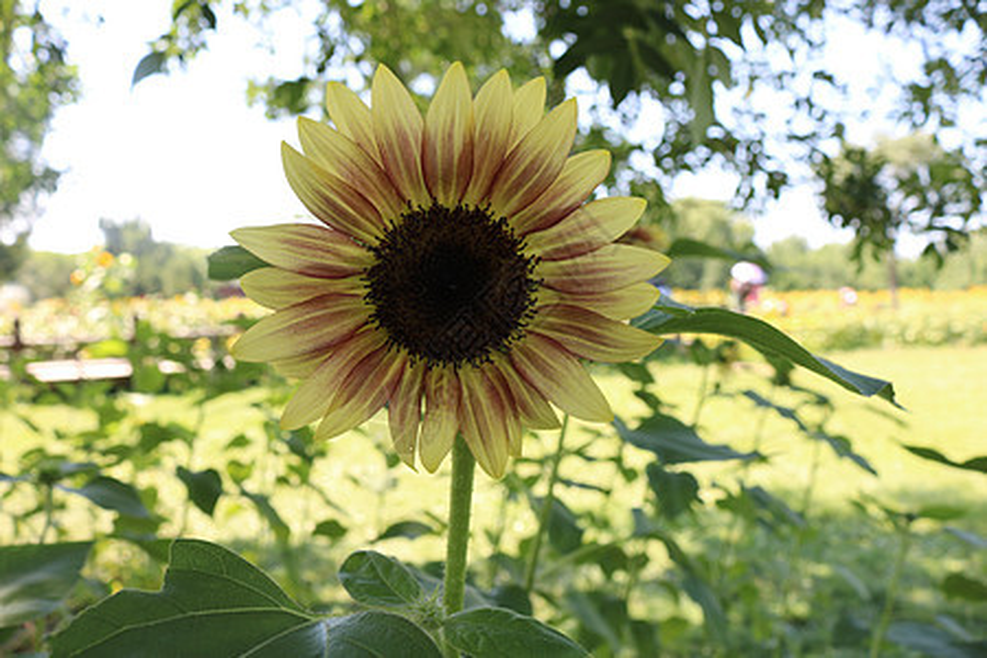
Prompt: Find the true width of the sunflower at (x=448, y=270).
Response: ~13.2 centimeters

Prompt: What's your best estimate of how long the red-streaked petal at (x=450, y=139) is?
Response: ~4.7 centimeters

Prompt: Can I get the width of the flower disc florets at (x=450, y=286)?
Response: ~5.5 centimeters

Prompt: What width must the gripper clear to close on the red-streaked petal at (x=450, y=139)?
Response: ~1.5 centimeters

Prompt: How far away does the red-streaked petal at (x=450, y=139) sit from the point where this was shot?
Response: ~35.4 centimeters

